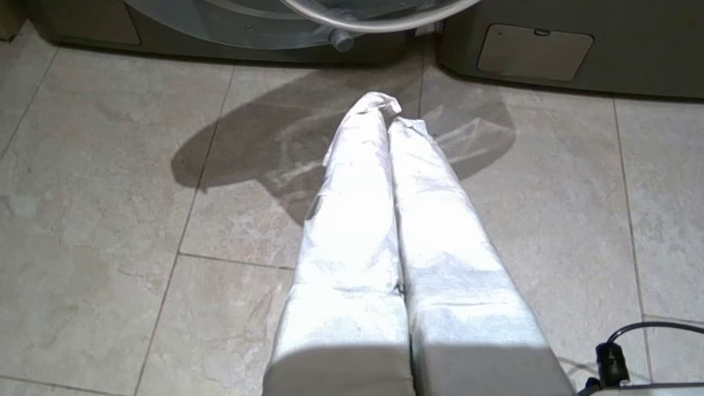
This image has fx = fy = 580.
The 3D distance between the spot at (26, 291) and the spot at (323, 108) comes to 54.9 cm.
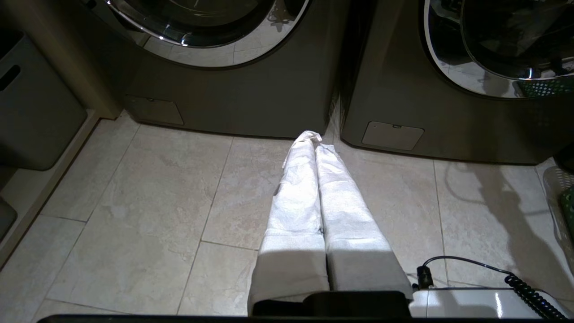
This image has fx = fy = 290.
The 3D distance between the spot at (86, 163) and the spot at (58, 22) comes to 43.0 cm.
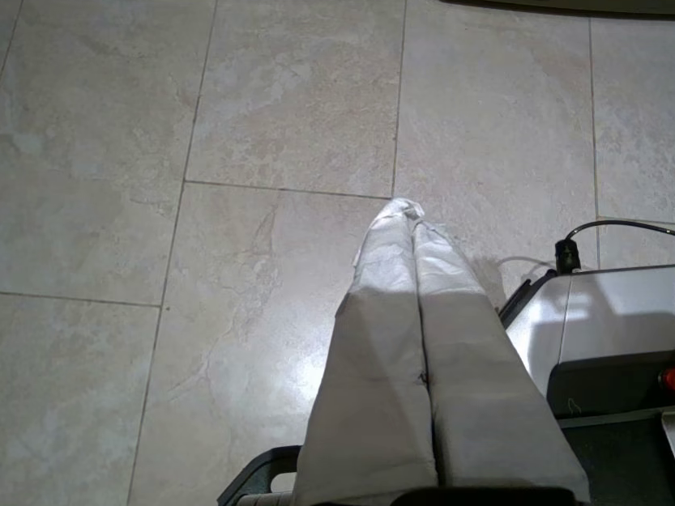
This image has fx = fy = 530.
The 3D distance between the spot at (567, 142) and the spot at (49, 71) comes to 90.4 cm.
